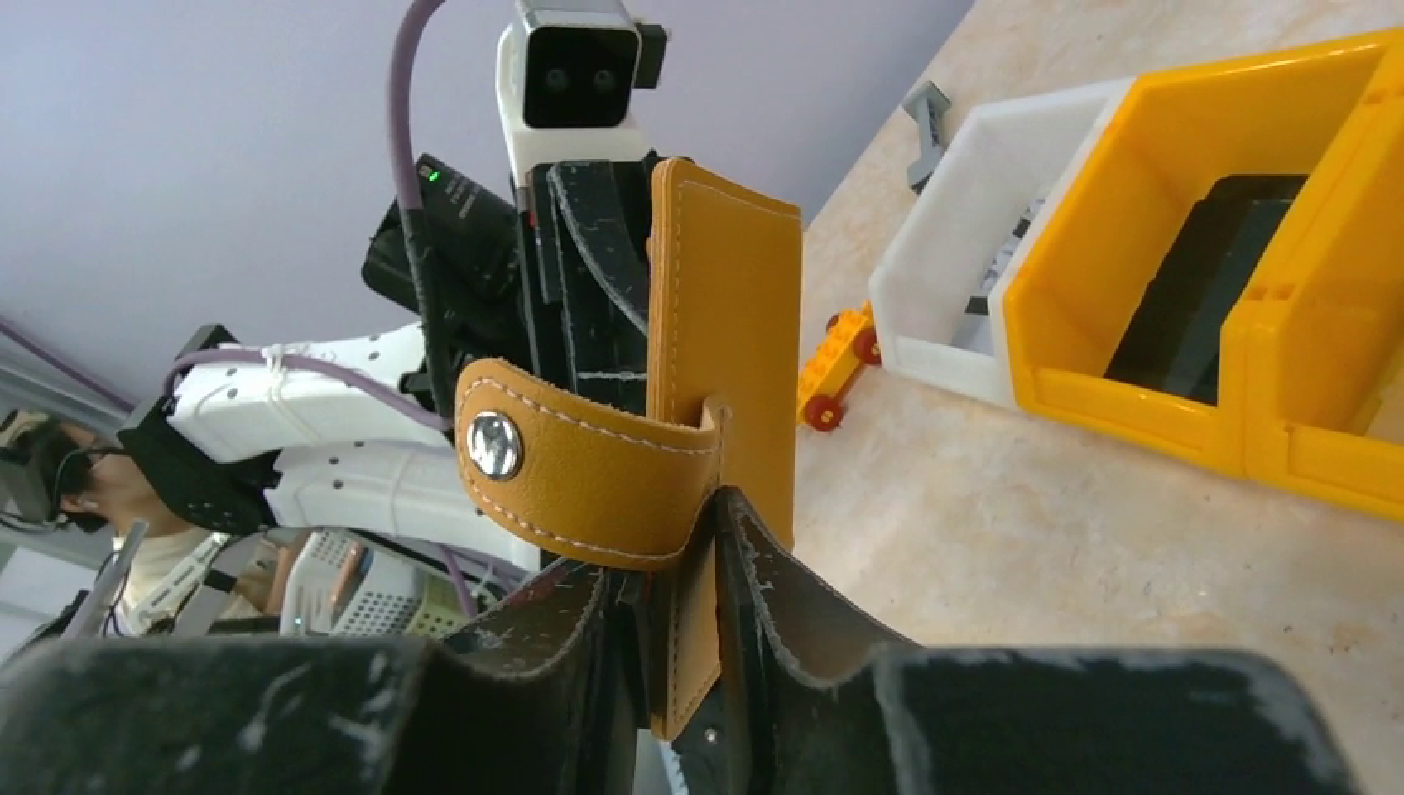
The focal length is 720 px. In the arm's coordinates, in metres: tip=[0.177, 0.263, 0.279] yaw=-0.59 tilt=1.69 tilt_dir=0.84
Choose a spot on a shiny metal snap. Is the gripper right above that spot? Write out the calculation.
Shiny metal snap: at (494, 439)
Spot straight below the gripper: below the picture
Error right in the picture ≈ 0.020 m
Error up in the picture ≈ -0.034 m (measured parallel to the ground, though from here the point appears above the landing spot)
Picture right, in the arm's axes = (cos(yaw), sin(yaw)) = (cos(-0.59), sin(-0.59)) = (0.831, -0.556)
Picture up, in the arm's axes = (-sin(yaw), cos(yaw)) = (0.556, 0.831)
Move = error right × picture right + error up × picture up = 0.020 × (0.831, -0.556) + (-0.034) × (0.556, 0.831) = (-0.002, -0.039) m
New position = tip + move = (0.177, 0.263) + (-0.002, -0.039) = (0.175, 0.224) m
Distance to move = √((-0.002)² + (-0.039)²) = 0.039 m
Lined up (within 0.02 m)? 0.039 ≥ 0.02, so no
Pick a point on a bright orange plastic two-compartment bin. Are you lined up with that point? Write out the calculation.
Bright orange plastic two-compartment bin: at (1255, 115)
Spot straight below the gripper: below the picture
Error right in the picture ≈ 0.184 m
Error up in the picture ≈ 0.248 m
Picture right, in the arm's axes = (cos(yaw), sin(yaw)) = (cos(-0.59), sin(-0.59)) = (0.831, -0.556)
Picture up, in the arm's axes = (-sin(yaw), cos(yaw)) = (0.556, 0.831)
Move = error right × picture right + error up × picture up = 0.184 × (0.831, -0.556) + 0.248 × (0.556, 0.831) = (0.291, 0.104) m
New position = tip + move = (0.177, 0.263) + (0.291, 0.104) = (0.468, 0.367) m
Distance to move = √(0.291² + 0.104²) = 0.309 m
Lined up (within 0.02 m)? 0.309 ≥ 0.02, so no
